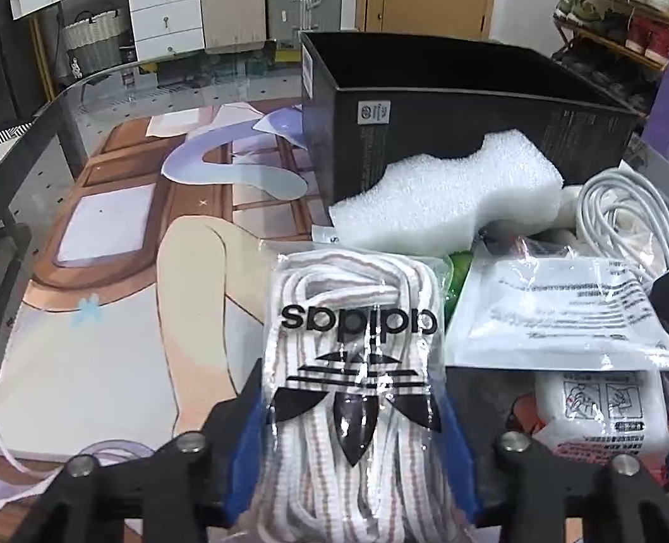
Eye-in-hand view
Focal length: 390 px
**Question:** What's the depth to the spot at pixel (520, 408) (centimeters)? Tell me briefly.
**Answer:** Approximately 12.4 cm.

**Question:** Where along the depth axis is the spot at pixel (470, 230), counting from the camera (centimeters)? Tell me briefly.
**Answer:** Somewhere near 13.7 cm.

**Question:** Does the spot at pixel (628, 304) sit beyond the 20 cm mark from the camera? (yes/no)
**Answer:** no

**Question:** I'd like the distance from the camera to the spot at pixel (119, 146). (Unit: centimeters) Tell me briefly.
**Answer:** Somewhere near 25.9 cm.

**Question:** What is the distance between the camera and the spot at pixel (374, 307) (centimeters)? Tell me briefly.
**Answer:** Somewhere near 11.3 cm.

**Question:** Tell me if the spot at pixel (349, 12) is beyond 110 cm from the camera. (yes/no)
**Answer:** yes

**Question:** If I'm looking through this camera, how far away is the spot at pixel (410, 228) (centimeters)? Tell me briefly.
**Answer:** Roughly 13.6 cm from the viewpoint.

